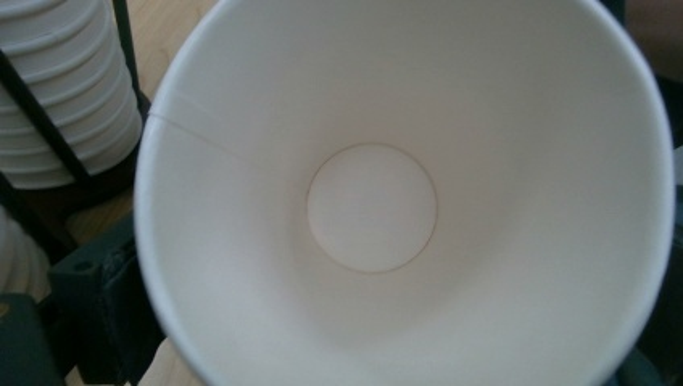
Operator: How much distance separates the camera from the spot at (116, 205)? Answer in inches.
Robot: 8 inches
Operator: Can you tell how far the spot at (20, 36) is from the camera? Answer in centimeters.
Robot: 12 centimeters
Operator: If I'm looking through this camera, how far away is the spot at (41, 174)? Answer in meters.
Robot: 0.17 meters
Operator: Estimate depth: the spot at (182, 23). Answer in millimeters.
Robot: 296 millimeters
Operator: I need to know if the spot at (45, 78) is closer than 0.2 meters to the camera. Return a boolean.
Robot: True
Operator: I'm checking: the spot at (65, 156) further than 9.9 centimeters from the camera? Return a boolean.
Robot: True
